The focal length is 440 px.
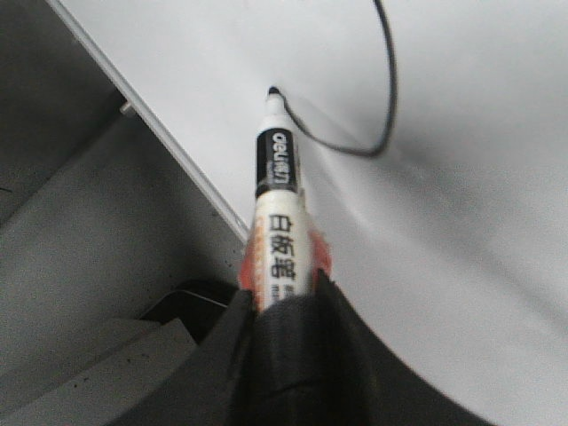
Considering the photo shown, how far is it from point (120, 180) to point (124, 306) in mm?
315

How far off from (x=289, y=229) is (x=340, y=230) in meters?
0.074

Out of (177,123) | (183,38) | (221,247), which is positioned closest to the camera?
(183,38)

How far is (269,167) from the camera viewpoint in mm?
146

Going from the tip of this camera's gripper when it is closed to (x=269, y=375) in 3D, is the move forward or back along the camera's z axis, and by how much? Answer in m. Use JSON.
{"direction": "back", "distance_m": 0.040}

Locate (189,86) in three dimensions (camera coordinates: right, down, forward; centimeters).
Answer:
(-5.0, -6.4, 24.1)

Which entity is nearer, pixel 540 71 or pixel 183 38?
pixel 540 71

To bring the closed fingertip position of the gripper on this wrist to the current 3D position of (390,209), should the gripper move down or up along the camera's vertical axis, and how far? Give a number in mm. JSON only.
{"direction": "up", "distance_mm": 30}

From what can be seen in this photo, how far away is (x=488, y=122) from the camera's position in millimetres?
113

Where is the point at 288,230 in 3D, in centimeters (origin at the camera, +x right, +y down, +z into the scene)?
(0.2, 0.8, 12.8)

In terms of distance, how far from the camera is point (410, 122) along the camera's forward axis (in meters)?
0.133

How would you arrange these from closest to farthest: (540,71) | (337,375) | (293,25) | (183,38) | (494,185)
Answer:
1. (337,375)
2. (540,71)
3. (494,185)
4. (293,25)
5. (183,38)

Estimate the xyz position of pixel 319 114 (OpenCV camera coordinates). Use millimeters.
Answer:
(14, -33, 166)

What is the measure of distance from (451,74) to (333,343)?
0.076m

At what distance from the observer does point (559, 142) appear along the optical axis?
0.102 m

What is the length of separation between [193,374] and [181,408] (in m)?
0.010

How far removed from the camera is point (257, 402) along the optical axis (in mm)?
66

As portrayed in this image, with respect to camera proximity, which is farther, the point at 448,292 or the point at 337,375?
the point at 448,292

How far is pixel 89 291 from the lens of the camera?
1069 mm

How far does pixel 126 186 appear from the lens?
3.641 feet

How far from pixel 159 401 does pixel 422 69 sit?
0.103 m

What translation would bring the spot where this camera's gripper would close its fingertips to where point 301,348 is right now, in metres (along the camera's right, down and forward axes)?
(0.001, -0.004, -0.032)

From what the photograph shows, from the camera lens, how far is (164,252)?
1.042 meters

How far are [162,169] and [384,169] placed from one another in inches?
39.22

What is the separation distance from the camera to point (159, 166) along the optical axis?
1094mm

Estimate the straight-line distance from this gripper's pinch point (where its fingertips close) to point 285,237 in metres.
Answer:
0.024
